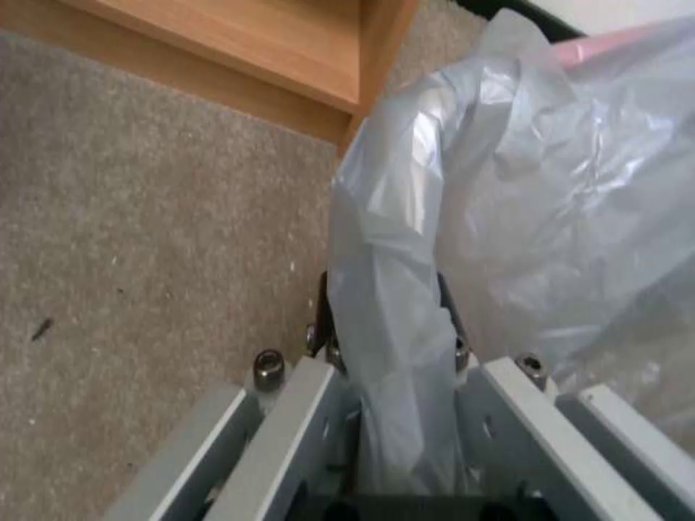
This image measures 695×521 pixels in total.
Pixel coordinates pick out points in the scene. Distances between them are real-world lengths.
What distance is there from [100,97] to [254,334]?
245 millimetres

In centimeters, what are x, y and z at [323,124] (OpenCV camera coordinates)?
(-2.9, -12.2, 42.7)

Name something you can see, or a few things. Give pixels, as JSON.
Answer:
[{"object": "garbage bag", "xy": [542, 181]}]

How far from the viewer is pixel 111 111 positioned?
14.34 inches

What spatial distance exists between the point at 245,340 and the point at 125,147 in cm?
19.4

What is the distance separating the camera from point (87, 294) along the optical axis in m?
0.31

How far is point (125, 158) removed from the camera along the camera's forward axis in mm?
358

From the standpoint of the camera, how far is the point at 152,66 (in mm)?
374

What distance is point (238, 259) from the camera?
37.2 centimetres

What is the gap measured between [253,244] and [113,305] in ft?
0.44

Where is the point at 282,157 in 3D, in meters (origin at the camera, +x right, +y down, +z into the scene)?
(-0.078, -0.092, 0.423)

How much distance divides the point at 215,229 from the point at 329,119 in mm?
161

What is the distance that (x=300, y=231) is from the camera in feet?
1.33

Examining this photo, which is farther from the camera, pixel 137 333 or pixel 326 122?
pixel 326 122

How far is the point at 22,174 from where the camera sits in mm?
318

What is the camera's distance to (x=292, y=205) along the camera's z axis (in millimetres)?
411
